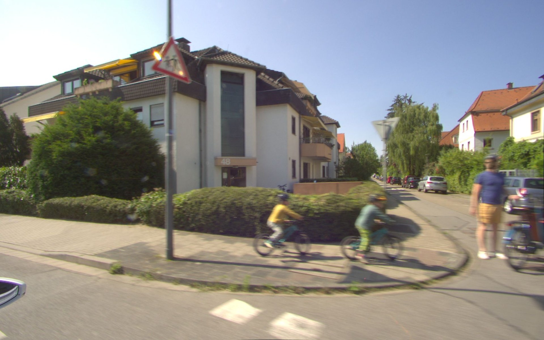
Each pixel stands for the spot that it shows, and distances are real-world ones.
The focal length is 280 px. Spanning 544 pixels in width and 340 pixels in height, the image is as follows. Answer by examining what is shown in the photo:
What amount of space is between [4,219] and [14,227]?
233 centimetres

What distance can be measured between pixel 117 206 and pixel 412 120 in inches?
2015

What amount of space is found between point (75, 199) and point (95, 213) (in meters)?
1.30

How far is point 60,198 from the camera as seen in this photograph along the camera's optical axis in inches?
395

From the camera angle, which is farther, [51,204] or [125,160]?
[125,160]

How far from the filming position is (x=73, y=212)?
9350 mm

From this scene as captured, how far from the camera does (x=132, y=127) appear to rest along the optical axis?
11796 millimetres

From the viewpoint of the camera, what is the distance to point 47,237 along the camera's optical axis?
7260 millimetres

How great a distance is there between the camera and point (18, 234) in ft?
25.9

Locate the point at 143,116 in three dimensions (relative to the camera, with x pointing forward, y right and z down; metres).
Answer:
(15.55, -7.20, -3.16)

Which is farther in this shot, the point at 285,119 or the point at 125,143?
the point at 285,119

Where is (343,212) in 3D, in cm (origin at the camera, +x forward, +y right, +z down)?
(580, 148, 75)

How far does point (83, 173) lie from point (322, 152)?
14.4 m

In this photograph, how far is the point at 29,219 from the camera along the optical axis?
1006 centimetres

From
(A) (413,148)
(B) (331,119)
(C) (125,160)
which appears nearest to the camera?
(C) (125,160)

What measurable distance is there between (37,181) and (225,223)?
8.73 meters

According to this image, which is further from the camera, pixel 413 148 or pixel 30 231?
pixel 413 148

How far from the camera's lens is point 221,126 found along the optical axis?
16.0 meters

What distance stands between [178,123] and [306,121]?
10.6 metres

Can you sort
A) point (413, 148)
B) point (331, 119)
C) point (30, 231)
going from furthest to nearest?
point (413, 148) → point (331, 119) → point (30, 231)

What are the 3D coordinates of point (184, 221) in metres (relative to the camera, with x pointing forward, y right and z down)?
(7.32, -2.32, 1.18)

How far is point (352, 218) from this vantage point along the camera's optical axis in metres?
5.85

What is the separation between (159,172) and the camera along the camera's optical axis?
493 inches
